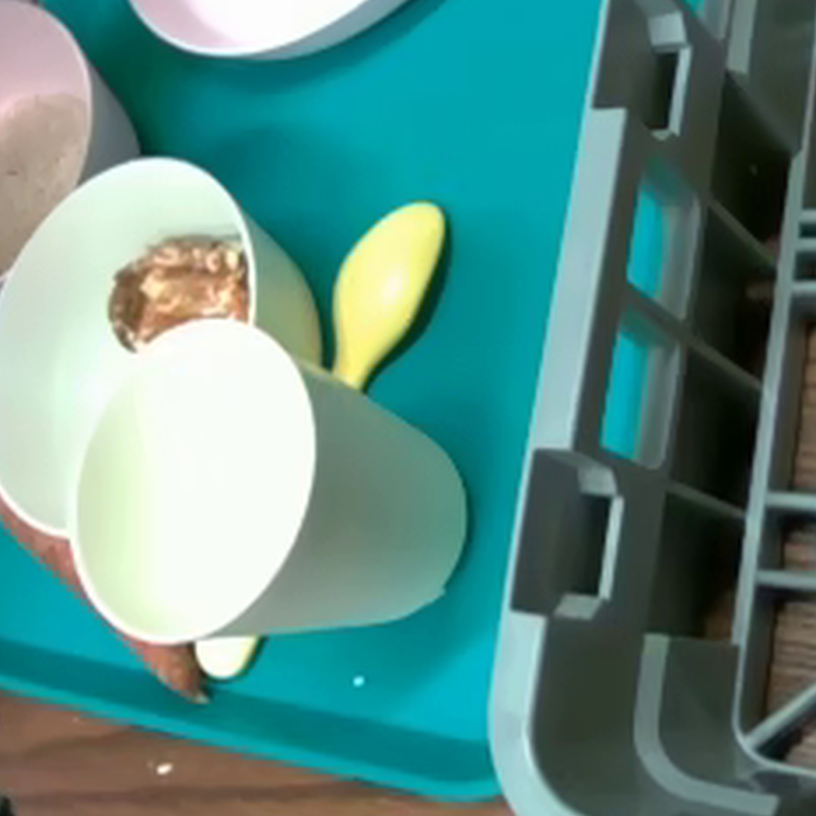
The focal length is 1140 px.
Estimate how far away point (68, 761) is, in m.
0.388
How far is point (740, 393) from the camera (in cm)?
27.0
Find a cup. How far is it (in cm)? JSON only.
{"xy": [271, 509], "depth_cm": 25.5}
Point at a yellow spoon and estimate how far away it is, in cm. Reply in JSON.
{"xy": [393, 257], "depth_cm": 34.6}
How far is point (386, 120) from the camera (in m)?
0.378
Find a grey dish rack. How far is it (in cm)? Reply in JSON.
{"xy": [814, 5], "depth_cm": 29.2}
